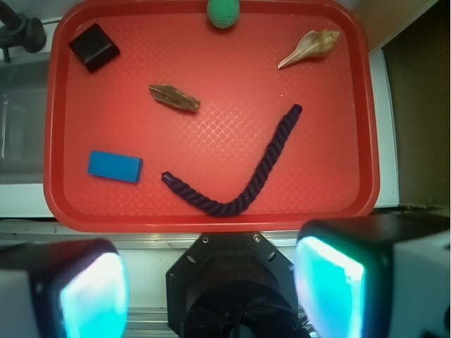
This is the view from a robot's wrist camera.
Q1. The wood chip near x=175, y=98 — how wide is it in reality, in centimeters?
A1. 2.4

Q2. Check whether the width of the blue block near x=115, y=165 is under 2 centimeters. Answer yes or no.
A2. No

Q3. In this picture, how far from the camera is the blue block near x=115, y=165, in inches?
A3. 11.2

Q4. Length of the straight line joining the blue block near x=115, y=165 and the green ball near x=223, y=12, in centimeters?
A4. 23.6

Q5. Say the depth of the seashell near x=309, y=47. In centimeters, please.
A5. 30.3

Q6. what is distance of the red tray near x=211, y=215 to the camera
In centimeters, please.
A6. 29.5

